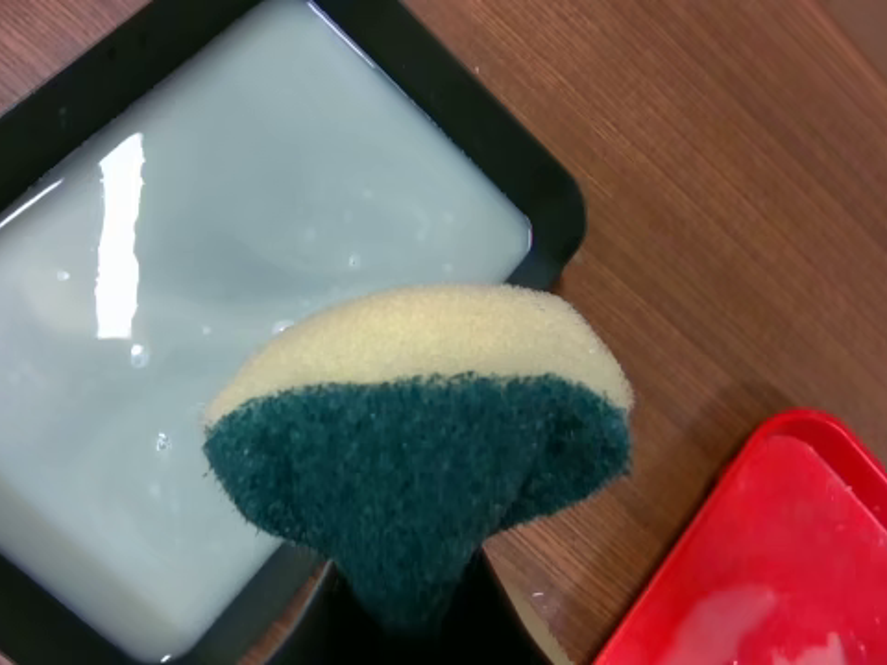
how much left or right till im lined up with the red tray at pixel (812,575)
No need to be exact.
To be in line with the red tray at pixel (812,575), the fingertips should slide 0.21 metres to the right.
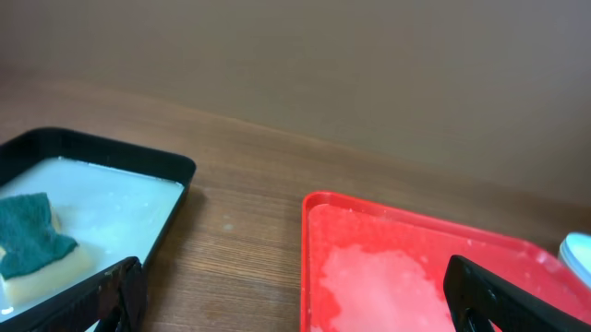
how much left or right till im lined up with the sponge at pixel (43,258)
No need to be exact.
To be in line with the sponge at pixel (43,258), the fingertips should slide 0.19 metres to the left.
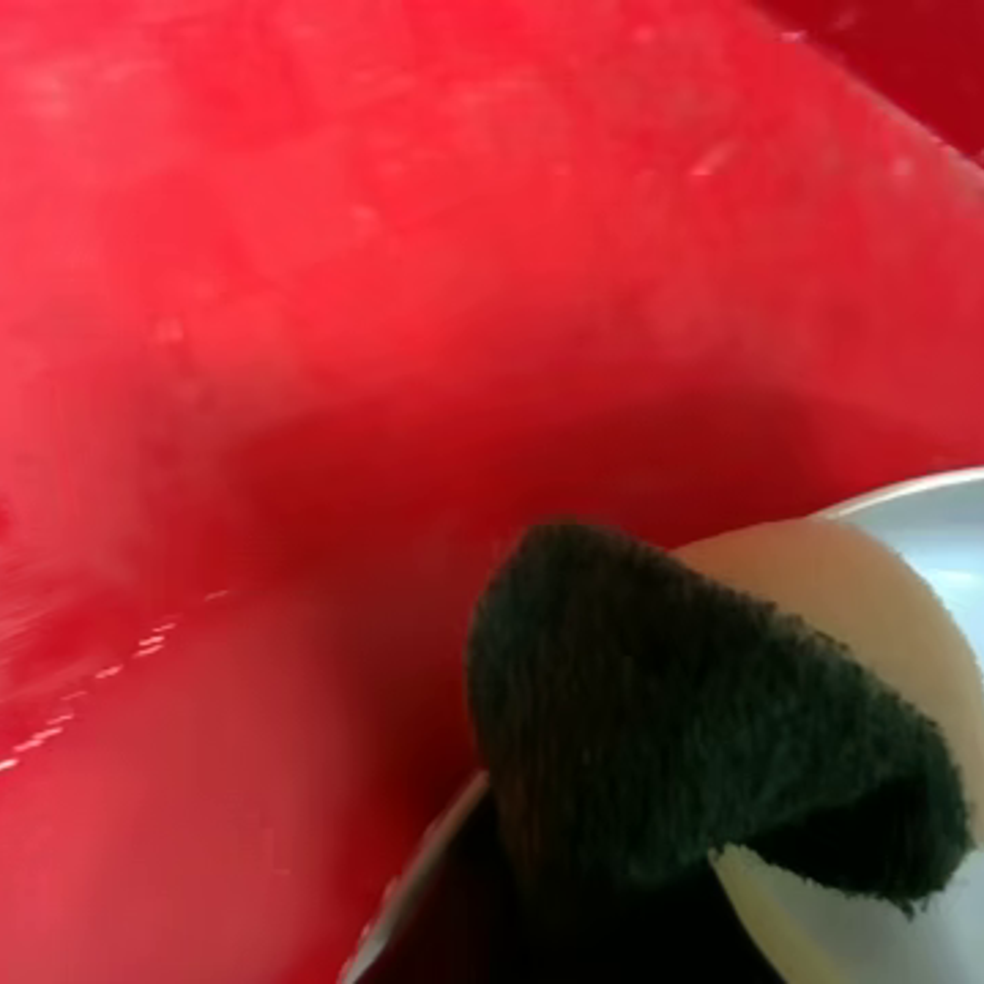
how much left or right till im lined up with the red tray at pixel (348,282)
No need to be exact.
To be in line with the red tray at pixel (348,282), the fingertips should slide 0.02 metres to the left.
